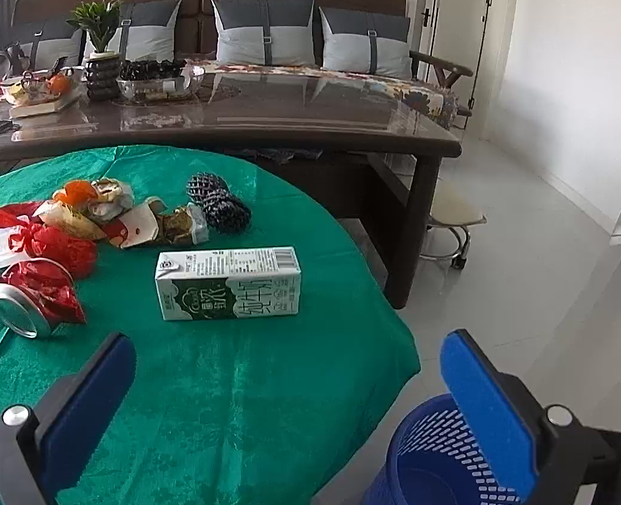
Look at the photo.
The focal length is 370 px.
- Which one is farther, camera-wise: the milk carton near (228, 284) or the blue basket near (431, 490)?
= blue basket
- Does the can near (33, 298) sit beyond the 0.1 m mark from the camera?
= Yes.
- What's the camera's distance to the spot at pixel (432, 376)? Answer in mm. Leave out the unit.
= 817
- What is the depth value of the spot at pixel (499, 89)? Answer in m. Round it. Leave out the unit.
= 2.43
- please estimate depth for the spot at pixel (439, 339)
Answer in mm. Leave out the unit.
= 918
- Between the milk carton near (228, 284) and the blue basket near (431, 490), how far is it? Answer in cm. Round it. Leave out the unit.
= 59
